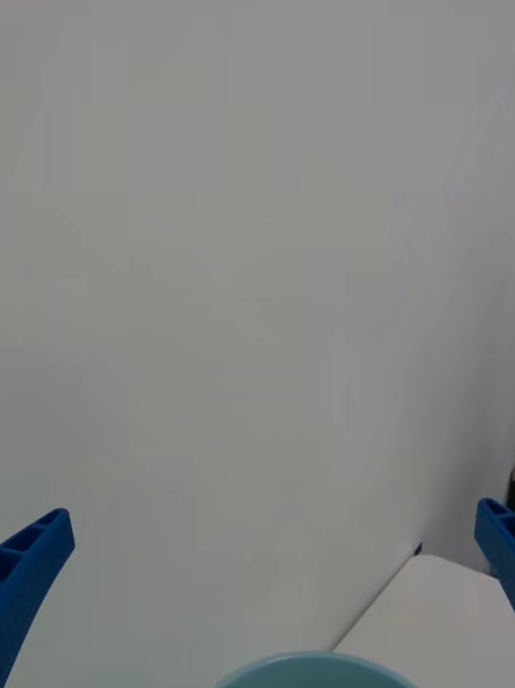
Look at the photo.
**Can you see whether the surface at (33, 498) or the surface at (366, 55) is farther from the camera?**
surface at (366, 55)

**The surface at (300, 428) is how far from the surface at (288, 385) (millimetres)?**
53

**Estimate the camera's range to the surface at (333, 363). Measure in millimetres.**
531

**Give the depth of the surface at (348, 72) relative to the camera. Measure in millimetres.**
478

**Estimate the true distance between the surface at (348, 72) and the surface at (290, 306). Measure in millimetres.**
215

**Give an estimate of the distance between the surface at (333, 363) and the surface at (366, 55). Measure in millimetres.**
288

**camera to the surface at (300, 428) distance pls
Measure in millimetres.**
502

